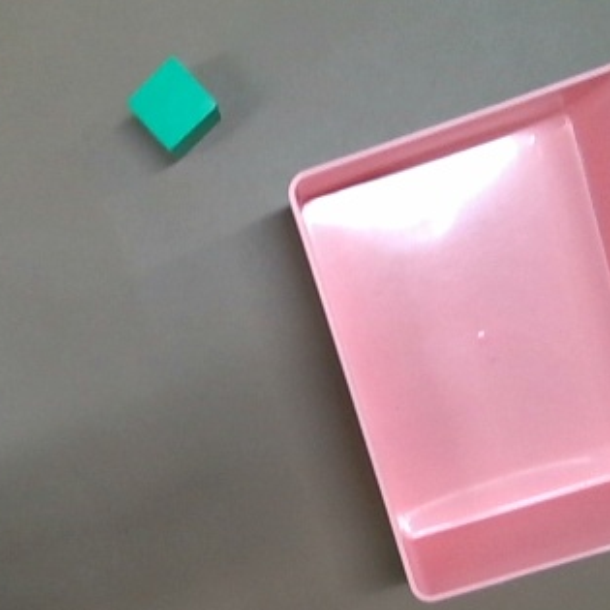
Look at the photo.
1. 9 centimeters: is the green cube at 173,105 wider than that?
No
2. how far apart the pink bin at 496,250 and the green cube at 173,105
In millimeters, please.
They're about 277 millimeters apart.
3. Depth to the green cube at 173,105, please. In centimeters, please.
I'd say 54.9 centimeters.
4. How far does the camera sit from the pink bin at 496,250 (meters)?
About 0.596 meters from the camera.
